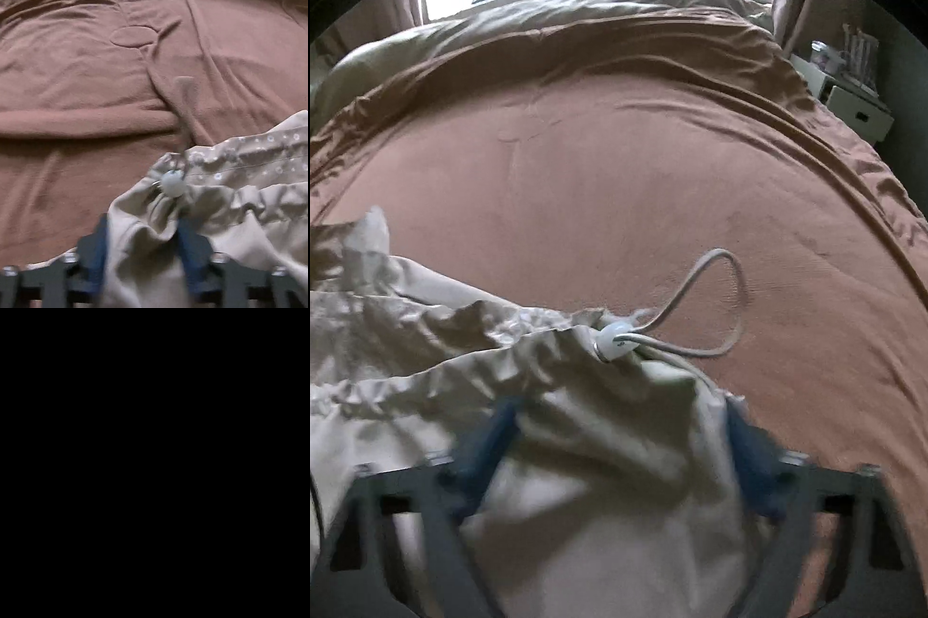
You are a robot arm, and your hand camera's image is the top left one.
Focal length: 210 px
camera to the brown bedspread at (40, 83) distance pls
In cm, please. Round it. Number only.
17
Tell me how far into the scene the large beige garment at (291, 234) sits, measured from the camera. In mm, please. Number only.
105
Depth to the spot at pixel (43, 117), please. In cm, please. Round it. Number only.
14
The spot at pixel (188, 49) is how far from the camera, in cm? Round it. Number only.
20
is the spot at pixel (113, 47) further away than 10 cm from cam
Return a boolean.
True
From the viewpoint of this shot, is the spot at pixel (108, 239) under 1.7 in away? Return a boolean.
False
